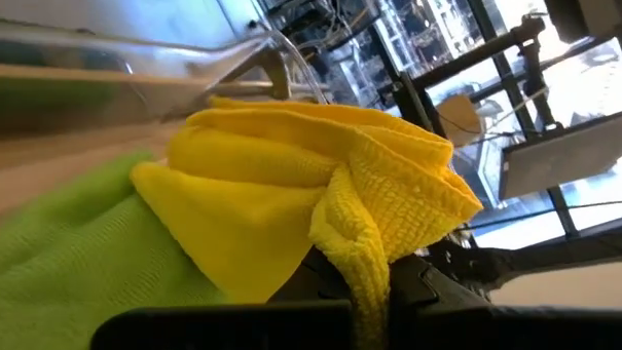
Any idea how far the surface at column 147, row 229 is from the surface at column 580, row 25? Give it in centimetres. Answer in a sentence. The distance from the surface at column 147, row 229 to the surface at column 580, row 25 is 276.0 centimeters.
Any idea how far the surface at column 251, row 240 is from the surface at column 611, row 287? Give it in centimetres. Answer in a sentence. The distance from the surface at column 251, row 240 to the surface at column 611, row 287 is 325.5 centimeters.
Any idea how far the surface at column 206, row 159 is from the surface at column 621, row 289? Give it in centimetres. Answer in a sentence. The distance from the surface at column 206, row 159 to the surface at column 621, row 289 is 327.5 centimeters.
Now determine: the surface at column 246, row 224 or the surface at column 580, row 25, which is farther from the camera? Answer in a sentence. Between the surface at column 246, row 224 and the surface at column 580, row 25, the object deeper in the scene is the surface at column 580, row 25.
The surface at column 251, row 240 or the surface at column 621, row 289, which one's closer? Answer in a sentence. Between the surface at column 621, row 289 and the surface at column 251, row 240, the one more in the foreground is the surface at column 251, row 240.
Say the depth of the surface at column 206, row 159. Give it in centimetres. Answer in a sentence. The depth of the surface at column 206, row 159 is 14.3 centimeters.
